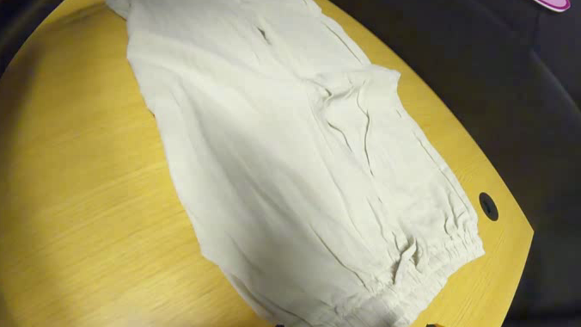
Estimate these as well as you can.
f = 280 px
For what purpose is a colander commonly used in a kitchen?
A colander is commonly used to drain water from foods such as cooked pasta or washed vegetables.

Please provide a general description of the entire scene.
A pale, off-white garment with a gathered edge lies spread out on a yellowish wooden surface. The surface has a curved edge and a small dark round fitting near one side. Dark areas are visible beyond the surface, with a small part of a pink object at the upper right.

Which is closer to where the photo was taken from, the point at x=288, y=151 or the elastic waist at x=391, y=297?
the elastic waist

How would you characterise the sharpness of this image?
Slightly soft and grainy

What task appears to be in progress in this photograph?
A garment appears to be laid out on a table for handling, possibly to be flattened or folded.

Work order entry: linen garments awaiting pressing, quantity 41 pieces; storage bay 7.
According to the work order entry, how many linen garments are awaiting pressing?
The entry states that 41 pieces are awaiting pressing.

